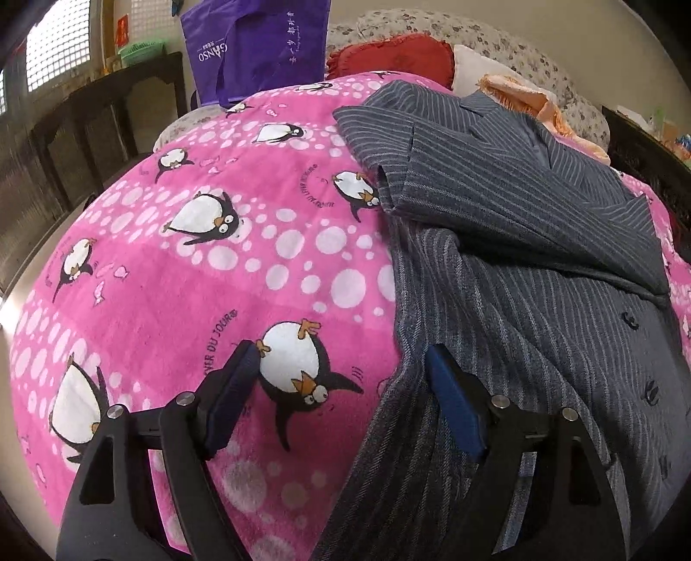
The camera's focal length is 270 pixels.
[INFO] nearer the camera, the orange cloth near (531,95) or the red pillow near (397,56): the orange cloth
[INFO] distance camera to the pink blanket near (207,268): 13 cm
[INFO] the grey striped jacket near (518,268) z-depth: 15 cm
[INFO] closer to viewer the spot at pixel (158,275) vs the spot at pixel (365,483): the spot at pixel (365,483)
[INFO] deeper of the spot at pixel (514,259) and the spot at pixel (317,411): the spot at pixel (514,259)
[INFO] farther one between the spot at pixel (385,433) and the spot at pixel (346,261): the spot at pixel (346,261)
